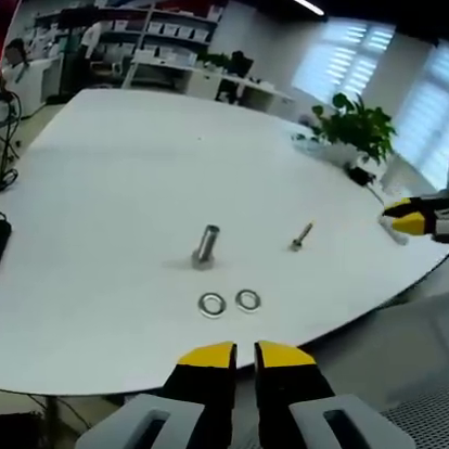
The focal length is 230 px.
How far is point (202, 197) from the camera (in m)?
0.432
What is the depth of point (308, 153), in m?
0.922
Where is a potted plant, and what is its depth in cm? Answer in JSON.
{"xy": [356, 128], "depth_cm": 81.6}
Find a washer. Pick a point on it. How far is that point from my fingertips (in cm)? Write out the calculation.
Where the fingertips would meet: pixel (236, 329), depth ≈ 12.4 cm
Washer: pixel (212, 296), depth ≈ 29.4 cm
Ahead = object depth - fingertip depth = 29.4 - 12.4 = 17.0 cm
Right of the fingertips ≈ -3.6 cm
Down from the fingertips ≈ 2.3 cm
Straight-line distance = sqrt(ahead^2 + right^2 + down^2) = sqrt(17.0^2 + (-3.6)^2 + 2.3^2) = 17.5 cm
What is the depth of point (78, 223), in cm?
28.6
